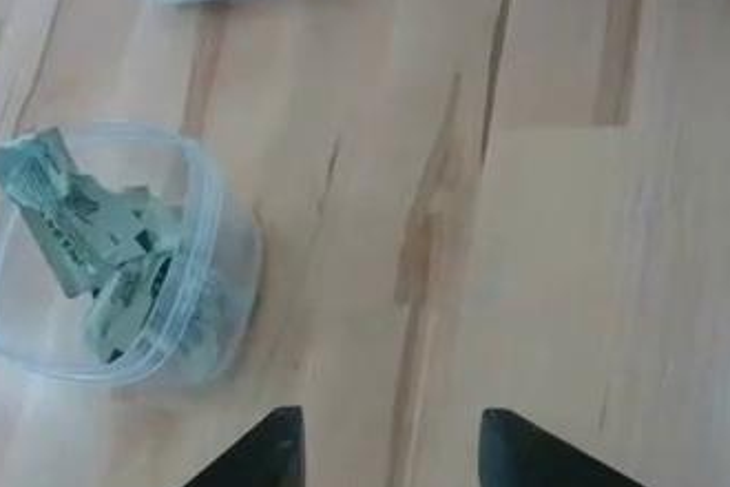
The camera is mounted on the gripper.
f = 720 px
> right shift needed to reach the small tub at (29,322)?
No.
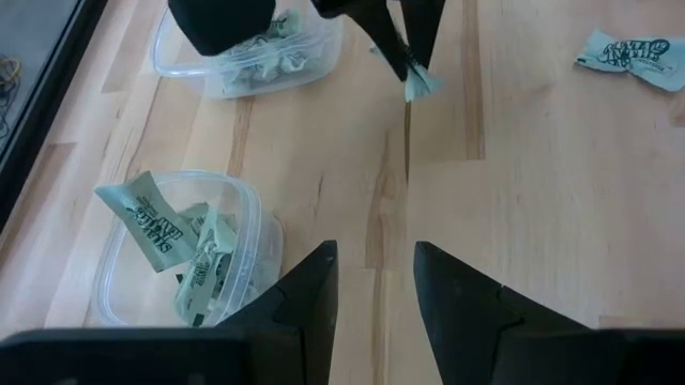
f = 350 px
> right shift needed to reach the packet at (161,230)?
No.
